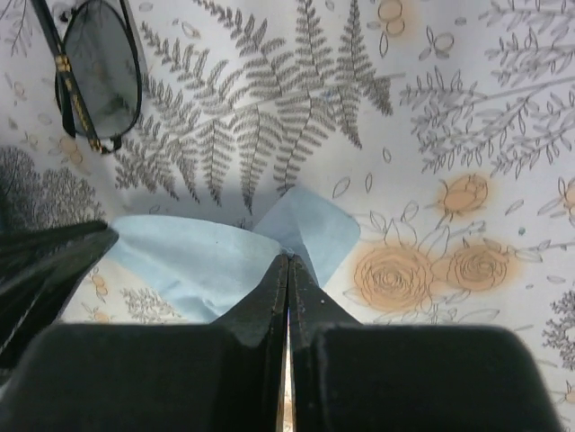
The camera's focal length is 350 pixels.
i need the depth for pixel (544,65)
a) 315 millimeters b) 84 millimeters c) 203 millimeters d) 131 millimeters
Answer: d
Tell me how far into the scene pixel (395,43) sits, measured from the camera.
a) 139 millimeters b) 37 millimeters c) 89 millimeters d) 57 millimeters
Answer: a
Let me know whether pixel (193,166) is farther from the camera than 400 millimeters.
a) Yes b) No
Answer: b
delta depth pixel (350,267) vs pixel (287,38)?
a) 9 millimeters b) 19 millimeters c) 41 millimeters d) 4 millimeters
Answer: c
